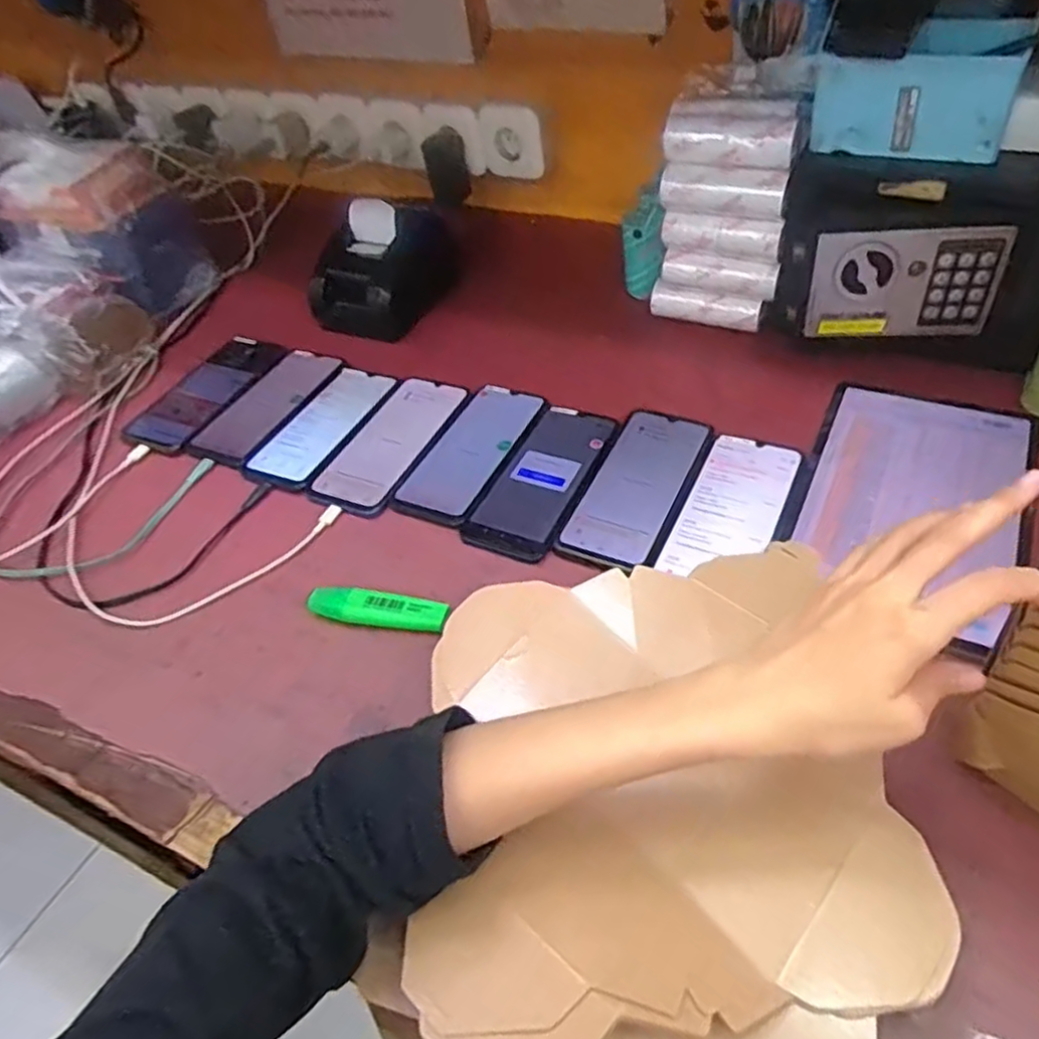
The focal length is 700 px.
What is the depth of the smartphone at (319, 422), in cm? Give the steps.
Edges: (269, 481), (375, 375)
Real size across the view ≈ 14.4 cm
Apparent size = √((375 - 269)² + (481 - 375)²) = 150 px
Distance from the camera = focal length · real size / apparent size = 700 · 14.4 / 150 = 67.2 cm
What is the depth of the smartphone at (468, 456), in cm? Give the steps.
Edges: (512, 391), (421, 517)
Real size across the view ≈ 13.9 cm
Apparent size = √((512 - 421)² + (517 - 391)²) = 155 px
Distance from the camera = focal length · real size / apparent size = 700 · 13.9 / 155 = 62.8 cm
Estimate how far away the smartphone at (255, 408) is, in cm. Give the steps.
Edges: (209, 459), (323, 356)
Real size across the view ≈ 15.4 cm
Apparent size = √((323 - 209)² + (459 - 356)²) = 154 px
Distance from the camera = focal length · real size / apparent size = 700 · 15.4 / 154 = 70.0 cm
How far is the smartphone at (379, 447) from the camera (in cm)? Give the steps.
Edges: (443, 384), (339, 506)
Real size across the view ≈ 14.6 cm
Apparent size = √((443 - 339)² + (506 - 384)²) = 160 px
Distance from the camera = focal length · real size / apparent size = 700 · 14.6 / 160 = 63.9 cm
